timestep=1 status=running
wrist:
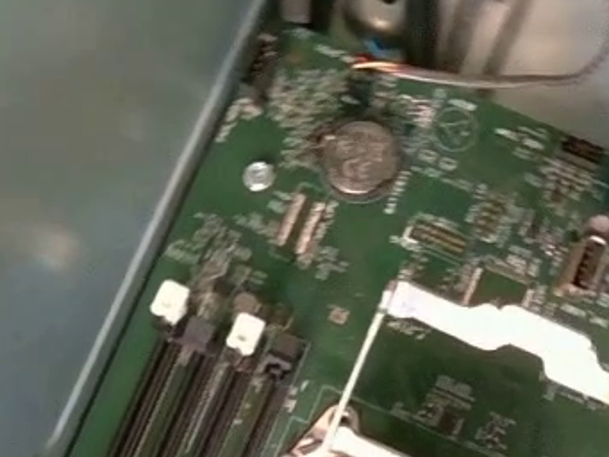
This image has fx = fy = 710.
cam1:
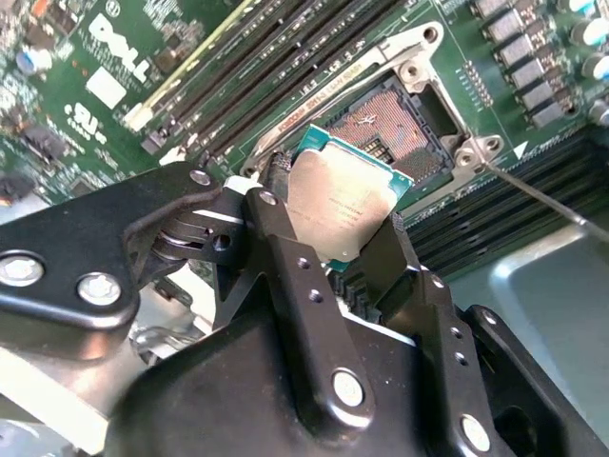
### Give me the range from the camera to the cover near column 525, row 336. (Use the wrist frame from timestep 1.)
The camera sees the cover near column 525, row 336 at a depth of 5.2 inches.

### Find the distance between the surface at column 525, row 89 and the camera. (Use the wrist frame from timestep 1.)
The surface at column 525, row 89 has a depth from the camera of 8.1 inches.

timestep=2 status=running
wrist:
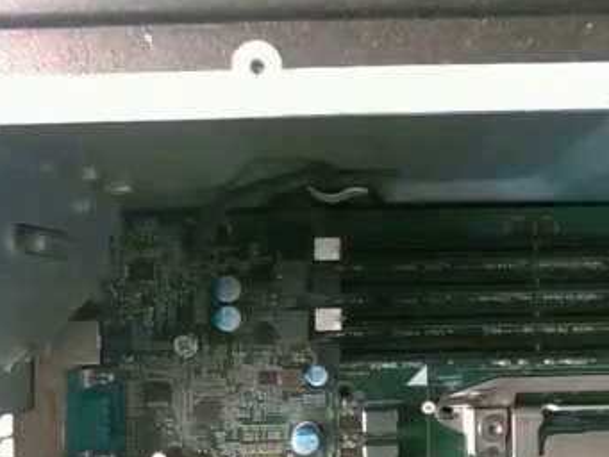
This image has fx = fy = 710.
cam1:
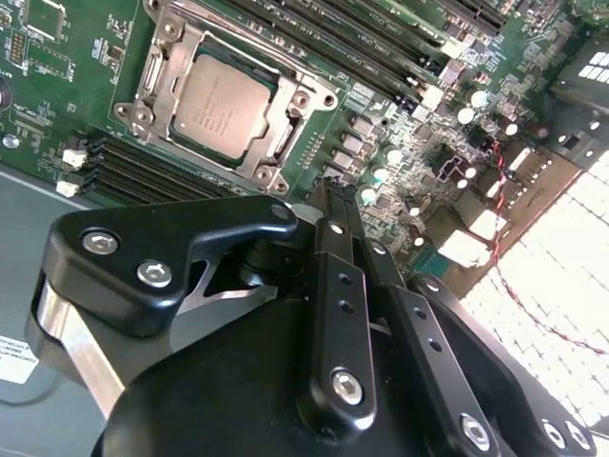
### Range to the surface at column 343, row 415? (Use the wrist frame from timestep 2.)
The camera is separated from the surface at column 343, row 415 by 8.5 inches.

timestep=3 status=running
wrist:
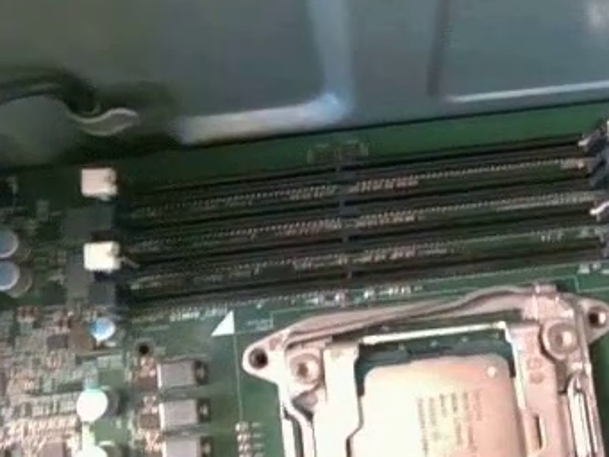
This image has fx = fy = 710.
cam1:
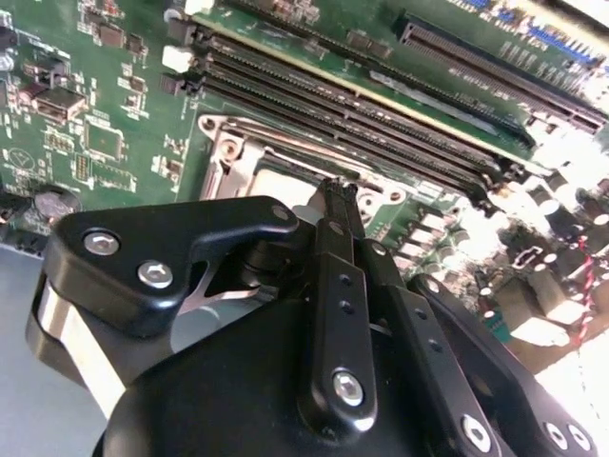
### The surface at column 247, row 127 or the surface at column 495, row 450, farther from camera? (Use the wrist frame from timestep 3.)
Between the surface at column 247, row 127 and the surface at column 495, row 450, the one lying at greater depth is the surface at column 247, row 127.

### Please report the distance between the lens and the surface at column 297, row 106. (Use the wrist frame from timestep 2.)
The z-distance from the camera to the surface at column 297, row 106 is 2.9 inches.

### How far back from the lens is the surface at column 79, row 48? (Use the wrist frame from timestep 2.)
Looking through the camera, the surface at column 79, row 48 is about 3.1 inches away.

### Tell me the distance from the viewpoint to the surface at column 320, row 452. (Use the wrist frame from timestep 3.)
The scene depth at the surface at column 320, row 452 is 7.1 inches.

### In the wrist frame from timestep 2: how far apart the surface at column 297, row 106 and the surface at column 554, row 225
Measured in 3D, the distance from the surface at column 297, row 106 to the surface at column 554, row 225 is 6.3 inches.

